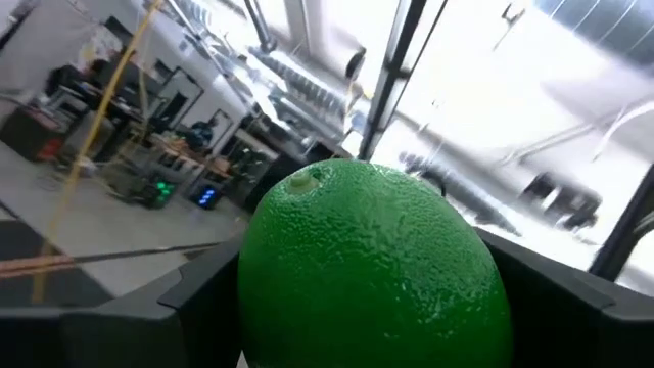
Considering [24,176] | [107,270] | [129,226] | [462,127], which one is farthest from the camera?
[462,127]

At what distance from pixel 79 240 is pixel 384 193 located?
10.556ft

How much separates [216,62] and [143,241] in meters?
3.003

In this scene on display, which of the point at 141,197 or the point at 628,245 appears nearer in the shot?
the point at 628,245

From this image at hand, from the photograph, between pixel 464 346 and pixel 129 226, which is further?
pixel 129 226

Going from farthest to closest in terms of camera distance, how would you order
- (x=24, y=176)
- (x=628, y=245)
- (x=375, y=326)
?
(x=24, y=176)
(x=628, y=245)
(x=375, y=326)

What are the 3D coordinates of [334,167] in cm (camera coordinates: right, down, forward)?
(0.1, -0.5, 8.4)

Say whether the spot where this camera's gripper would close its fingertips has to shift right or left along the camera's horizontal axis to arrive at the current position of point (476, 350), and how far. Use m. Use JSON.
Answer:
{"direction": "right", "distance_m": 0.019}

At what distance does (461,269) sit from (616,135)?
3.220 meters

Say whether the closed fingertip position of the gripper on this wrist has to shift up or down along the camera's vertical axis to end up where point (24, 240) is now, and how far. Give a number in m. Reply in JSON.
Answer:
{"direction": "down", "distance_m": 0.333}

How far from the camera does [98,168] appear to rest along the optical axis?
3878mm

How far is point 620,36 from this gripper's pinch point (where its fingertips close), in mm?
1961

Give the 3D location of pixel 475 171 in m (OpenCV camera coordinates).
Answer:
(1.891, -0.206, 4.273)

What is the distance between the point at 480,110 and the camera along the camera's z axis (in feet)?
10.797

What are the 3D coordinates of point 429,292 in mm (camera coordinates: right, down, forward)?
(20, 21, 66)

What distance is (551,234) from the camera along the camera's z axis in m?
3.976

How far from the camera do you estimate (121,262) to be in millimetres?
2724

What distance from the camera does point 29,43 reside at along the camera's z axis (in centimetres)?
375.6

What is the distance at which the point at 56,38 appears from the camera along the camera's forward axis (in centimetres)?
392.7

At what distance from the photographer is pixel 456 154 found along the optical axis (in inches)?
171.04

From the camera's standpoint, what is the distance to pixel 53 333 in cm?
3.7

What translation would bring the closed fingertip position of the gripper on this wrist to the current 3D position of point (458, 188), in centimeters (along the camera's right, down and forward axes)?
(165.6, 0.0, 416.9)

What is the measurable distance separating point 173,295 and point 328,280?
0.099ft

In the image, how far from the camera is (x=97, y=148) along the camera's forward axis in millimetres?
3856

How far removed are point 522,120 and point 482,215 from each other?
1599mm

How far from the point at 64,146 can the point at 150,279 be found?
203.4 centimetres

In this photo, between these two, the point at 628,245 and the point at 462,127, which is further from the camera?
the point at 462,127
